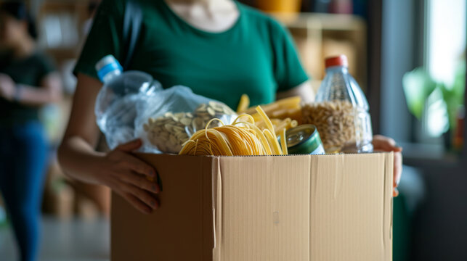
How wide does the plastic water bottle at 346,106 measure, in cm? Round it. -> Roughly 7 centimetres
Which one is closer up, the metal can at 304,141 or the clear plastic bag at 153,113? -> The metal can
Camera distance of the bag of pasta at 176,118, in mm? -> Roughly 1067 millimetres
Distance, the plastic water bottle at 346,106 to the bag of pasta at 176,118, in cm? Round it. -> Roughly 26 centimetres
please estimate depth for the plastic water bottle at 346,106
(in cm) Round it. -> Roughly 110 centimetres
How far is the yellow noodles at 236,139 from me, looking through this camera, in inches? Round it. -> Roughly 37 inches
